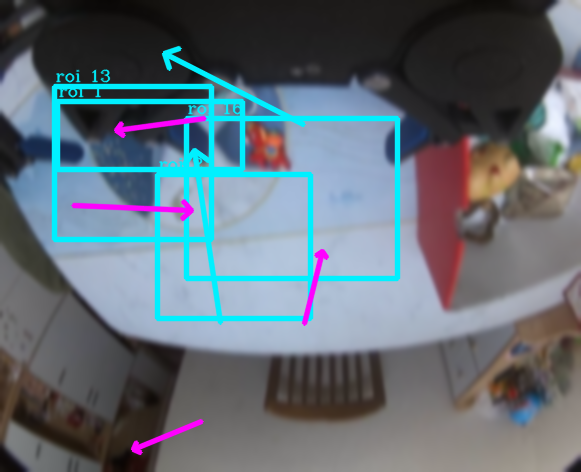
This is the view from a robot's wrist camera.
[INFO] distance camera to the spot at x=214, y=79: 5.7 cm
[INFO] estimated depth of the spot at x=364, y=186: 27.3 cm
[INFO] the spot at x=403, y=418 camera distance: 79.6 cm
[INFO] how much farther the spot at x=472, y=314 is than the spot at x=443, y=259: 19.0 cm
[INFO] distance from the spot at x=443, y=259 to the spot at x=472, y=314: 30.5 cm
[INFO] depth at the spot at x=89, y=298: 47.4 cm
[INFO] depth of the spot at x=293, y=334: 45.2 cm
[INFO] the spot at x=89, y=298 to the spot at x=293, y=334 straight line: 47.4 cm
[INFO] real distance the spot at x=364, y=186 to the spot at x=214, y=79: 23.5 cm
